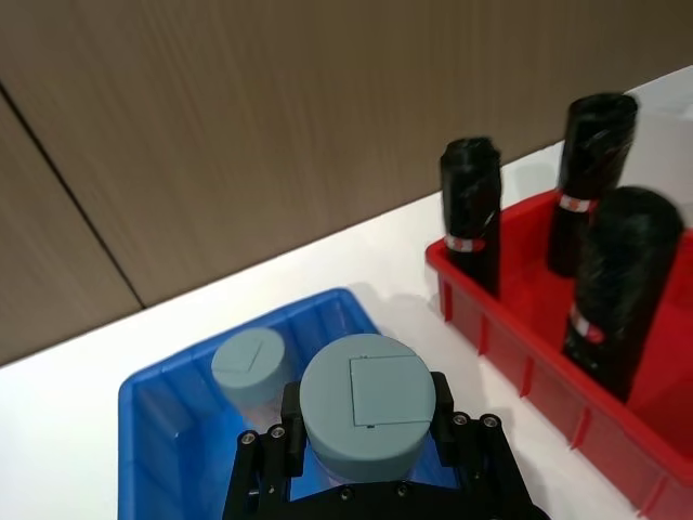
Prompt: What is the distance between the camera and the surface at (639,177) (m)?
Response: 0.462 meters

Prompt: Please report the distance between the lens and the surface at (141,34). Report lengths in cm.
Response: 35.4 centimeters

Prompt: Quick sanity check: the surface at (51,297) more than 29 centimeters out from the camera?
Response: yes

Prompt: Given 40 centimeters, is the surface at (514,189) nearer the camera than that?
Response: no

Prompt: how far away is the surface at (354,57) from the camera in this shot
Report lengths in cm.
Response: 43.9 centimeters

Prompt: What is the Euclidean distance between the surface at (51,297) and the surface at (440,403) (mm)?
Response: 422 millimeters

